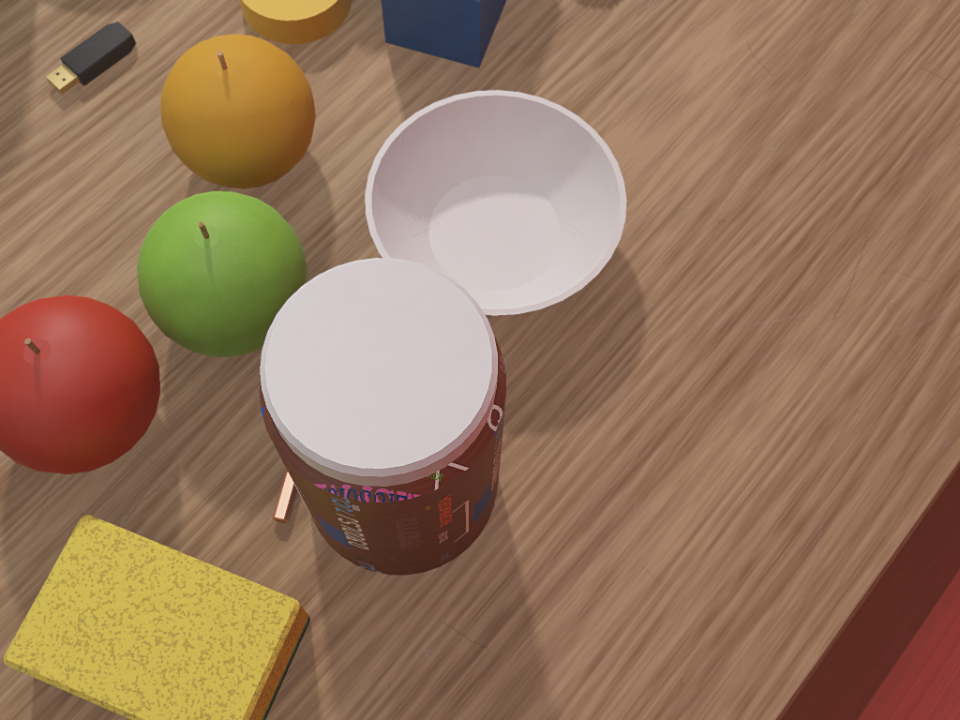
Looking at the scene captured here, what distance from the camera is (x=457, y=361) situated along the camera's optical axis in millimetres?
355

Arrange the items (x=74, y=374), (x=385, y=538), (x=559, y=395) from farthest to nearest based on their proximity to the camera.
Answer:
(x=559, y=395), (x=74, y=374), (x=385, y=538)

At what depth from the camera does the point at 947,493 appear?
0.665 m

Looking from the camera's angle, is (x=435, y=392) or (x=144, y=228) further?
(x=144, y=228)

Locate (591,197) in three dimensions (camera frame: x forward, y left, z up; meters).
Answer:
(0.525, -0.054, 0.080)

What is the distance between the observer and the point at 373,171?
1.668 ft

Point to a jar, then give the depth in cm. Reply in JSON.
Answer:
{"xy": [387, 412], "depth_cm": 34.8}

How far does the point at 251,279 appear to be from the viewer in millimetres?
456

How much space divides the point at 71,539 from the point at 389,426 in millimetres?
175

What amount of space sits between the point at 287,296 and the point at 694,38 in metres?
0.276

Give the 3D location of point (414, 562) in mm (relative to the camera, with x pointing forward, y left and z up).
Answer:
(443, 27, -84)

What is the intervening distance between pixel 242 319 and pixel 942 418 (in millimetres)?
324

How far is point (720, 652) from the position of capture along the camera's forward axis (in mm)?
458

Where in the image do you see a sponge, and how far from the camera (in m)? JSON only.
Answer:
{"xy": [157, 631], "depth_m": 0.425}

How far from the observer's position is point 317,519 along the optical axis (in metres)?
0.425

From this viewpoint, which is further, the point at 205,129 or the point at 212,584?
the point at 205,129

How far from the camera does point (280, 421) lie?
0.346 metres

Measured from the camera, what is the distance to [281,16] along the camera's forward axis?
1.856 ft

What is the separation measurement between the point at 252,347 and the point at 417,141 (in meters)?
0.133
